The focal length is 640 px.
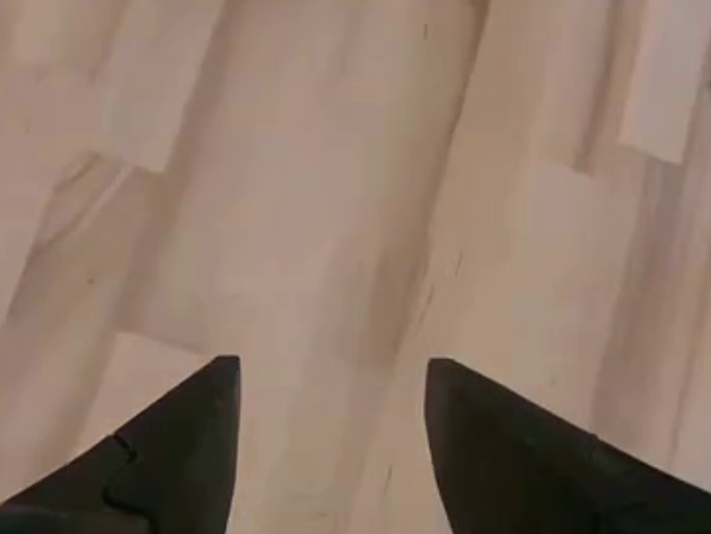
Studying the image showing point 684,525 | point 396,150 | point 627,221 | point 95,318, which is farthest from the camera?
point 627,221

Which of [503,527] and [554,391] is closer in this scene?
[503,527]

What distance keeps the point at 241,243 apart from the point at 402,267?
8.4cm

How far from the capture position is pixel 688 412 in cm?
36.4

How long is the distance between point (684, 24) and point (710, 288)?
0.16 m

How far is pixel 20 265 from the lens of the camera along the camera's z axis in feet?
0.94

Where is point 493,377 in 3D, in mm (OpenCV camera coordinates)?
(70, 57, 338)

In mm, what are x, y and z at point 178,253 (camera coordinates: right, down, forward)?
(-88, -7, 305)

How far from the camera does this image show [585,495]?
6.4cm

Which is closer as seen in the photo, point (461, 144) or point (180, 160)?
point (180, 160)

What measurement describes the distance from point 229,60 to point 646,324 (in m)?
0.27

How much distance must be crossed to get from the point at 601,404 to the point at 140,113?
28.3 centimetres

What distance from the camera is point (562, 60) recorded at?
37.7 cm

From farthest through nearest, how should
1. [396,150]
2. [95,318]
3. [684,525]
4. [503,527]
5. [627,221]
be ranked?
[627,221] → [396,150] → [95,318] → [503,527] → [684,525]

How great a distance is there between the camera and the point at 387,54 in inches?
13.74

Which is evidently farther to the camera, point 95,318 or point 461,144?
point 461,144

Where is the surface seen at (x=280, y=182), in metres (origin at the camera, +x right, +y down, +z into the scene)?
(-0.039, -0.043, 0.324)

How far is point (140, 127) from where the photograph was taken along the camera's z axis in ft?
1.01

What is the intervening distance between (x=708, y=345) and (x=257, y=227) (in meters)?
0.26

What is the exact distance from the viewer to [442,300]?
0.34m

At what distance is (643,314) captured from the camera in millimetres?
366

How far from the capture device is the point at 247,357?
30.7cm
